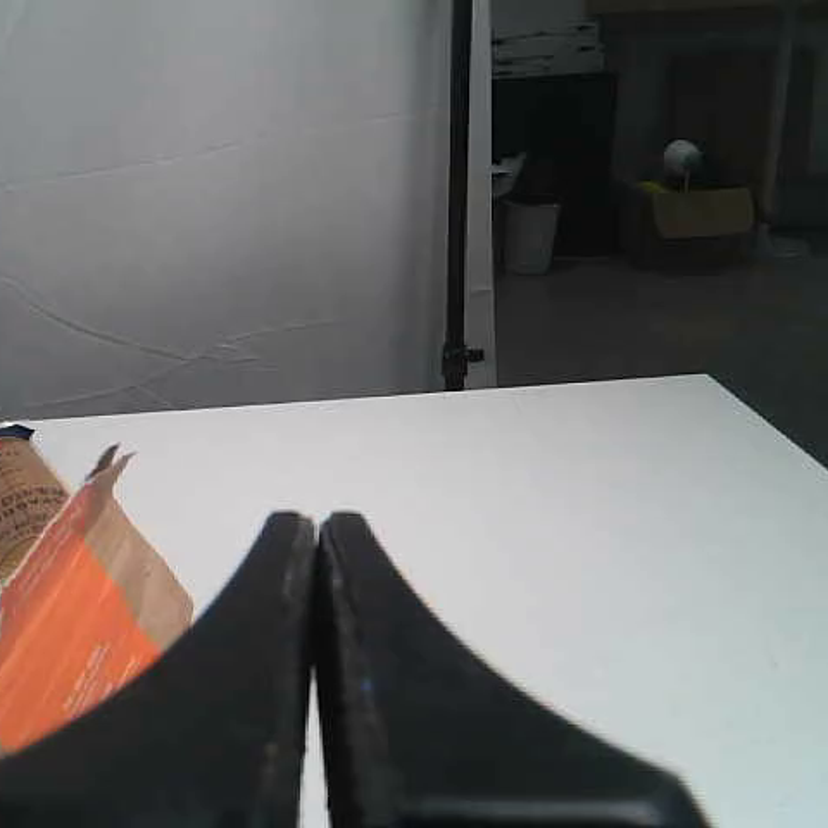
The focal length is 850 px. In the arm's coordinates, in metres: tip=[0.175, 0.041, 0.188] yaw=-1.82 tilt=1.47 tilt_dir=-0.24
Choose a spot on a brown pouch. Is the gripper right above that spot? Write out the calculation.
Brown pouch: pixel (54, 646)
Going straight down, the gripper lands: below the picture
Error right in the picture ~ -0.067 m
Error up in the picture ~ 0.070 m
Picture right, in the arm's axes = (cos(yaw), sin(yaw)) = (cos(-1.82), sin(-1.82)) = (-0.247, -0.969)
Picture up, in the arm's axes = (-sin(yaw), cos(yaw)) = (0.969, -0.247)
Move = error right * picture right + error up * picture up = -0.067 * (-0.247, -0.969) + 0.070 * (0.969, -0.247) = (0.084, 0.048) m
Goal = tip + move = (0.175, 0.041) + (0.084, 0.048) = (0.259, 0.089) m
Distance to move = sqrt(0.084**2 + 0.048**2) = 0.097 m
Lined up (within 0.02 m)? 0.097 >= 0.02, so no
